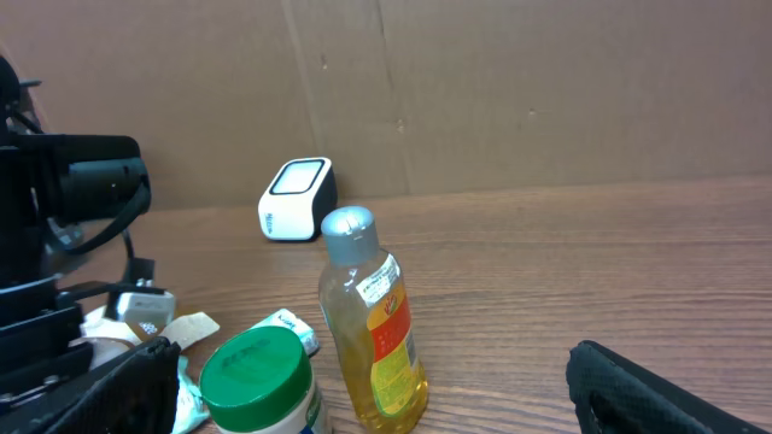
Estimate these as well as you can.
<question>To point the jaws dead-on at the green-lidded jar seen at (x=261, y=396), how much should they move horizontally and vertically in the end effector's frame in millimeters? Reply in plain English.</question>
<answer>Depth aside, aligning with the green-lidded jar seen at (x=261, y=396) needs a move of 68 mm left and 111 mm down.</answer>
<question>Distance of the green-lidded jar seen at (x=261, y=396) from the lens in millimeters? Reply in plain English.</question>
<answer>The green-lidded jar seen at (x=261, y=396) has a depth from the camera of 218 mm.</answer>
